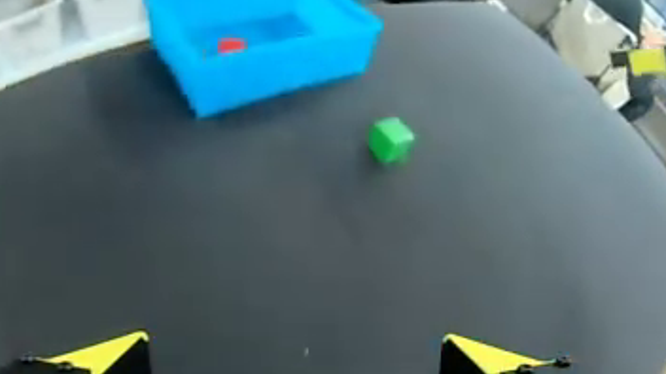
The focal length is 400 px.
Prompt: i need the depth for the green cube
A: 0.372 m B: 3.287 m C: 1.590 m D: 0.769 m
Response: A

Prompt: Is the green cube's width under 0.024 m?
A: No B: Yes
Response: A

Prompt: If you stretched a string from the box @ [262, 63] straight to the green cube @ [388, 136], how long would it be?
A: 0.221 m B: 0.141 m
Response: B

